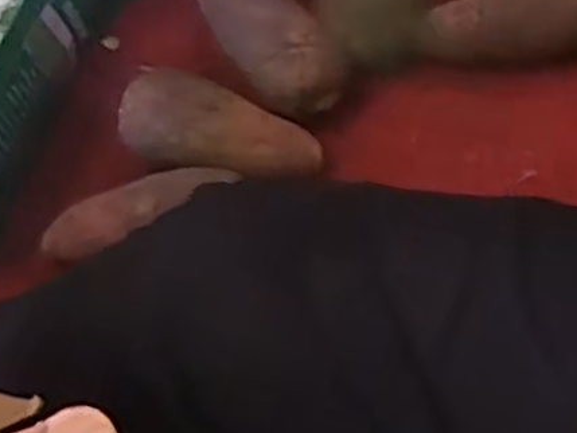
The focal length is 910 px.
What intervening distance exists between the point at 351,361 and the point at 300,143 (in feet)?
1.318

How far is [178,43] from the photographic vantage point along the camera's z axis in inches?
36.03

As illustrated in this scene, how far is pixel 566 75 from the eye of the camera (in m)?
0.785

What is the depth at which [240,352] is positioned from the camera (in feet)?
1.328

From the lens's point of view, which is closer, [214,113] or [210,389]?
[210,389]

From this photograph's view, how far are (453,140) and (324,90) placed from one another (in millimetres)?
121

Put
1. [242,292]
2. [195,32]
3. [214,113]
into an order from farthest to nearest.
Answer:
[195,32] > [214,113] > [242,292]

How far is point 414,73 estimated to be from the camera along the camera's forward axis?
0.782 m

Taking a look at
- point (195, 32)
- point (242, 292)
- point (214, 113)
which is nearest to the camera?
point (242, 292)

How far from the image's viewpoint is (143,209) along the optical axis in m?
0.728

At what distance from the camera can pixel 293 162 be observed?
0.758 metres

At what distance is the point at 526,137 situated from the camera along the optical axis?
0.777 m

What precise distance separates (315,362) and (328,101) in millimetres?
430

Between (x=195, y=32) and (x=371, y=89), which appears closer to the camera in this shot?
(x=371, y=89)

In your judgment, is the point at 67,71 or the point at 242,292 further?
the point at 67,71

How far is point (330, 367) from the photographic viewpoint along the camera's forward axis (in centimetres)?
39.4

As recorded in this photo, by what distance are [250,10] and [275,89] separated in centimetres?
7.7

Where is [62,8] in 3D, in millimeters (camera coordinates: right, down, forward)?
(-192, -179, 809)

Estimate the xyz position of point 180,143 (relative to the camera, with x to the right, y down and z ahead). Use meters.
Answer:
(-0.086, -0.060, 0.752)

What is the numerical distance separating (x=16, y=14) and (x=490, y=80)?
15.62 inches

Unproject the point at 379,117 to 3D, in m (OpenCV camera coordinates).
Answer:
(0.080, -0.087, 0.792)

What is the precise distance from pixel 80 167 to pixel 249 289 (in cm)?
47.2

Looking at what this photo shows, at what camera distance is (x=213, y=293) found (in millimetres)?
405
